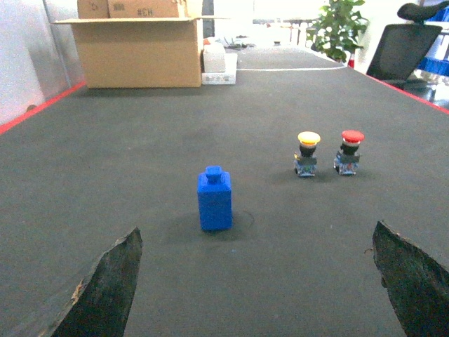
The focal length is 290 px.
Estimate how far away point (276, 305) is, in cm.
31.6
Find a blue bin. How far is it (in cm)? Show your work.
Location: (214, 182)
Endpoints: (213, 165), (215, 229)
Span in pixels = sqrt((215 - 213)^2 + (229 - 165)^2) = 64 px
Actual span ≈ 9.4 cm
Depth = focal length * actual span / span in pixels = 290 * 9.4 / 64 = 42.6 cm
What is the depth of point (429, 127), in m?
0.776
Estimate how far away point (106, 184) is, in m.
0.526
